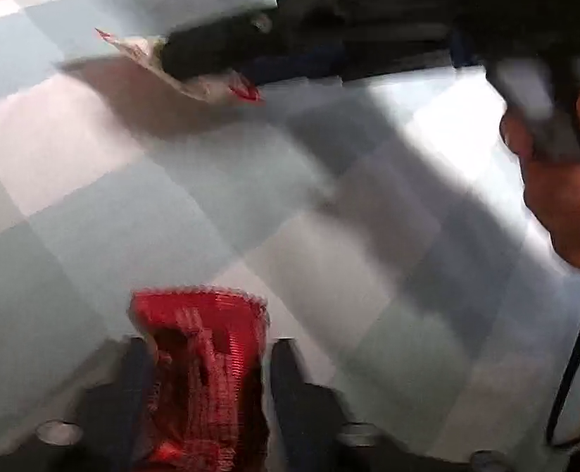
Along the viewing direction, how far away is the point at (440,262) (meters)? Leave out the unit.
0.232
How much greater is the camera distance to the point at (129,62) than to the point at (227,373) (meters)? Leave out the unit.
0.082
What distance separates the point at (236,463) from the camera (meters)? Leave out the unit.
0.106
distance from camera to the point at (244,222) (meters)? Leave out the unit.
0.184
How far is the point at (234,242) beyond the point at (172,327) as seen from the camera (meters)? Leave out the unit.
0.057
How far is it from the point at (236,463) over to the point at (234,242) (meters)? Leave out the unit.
0.093
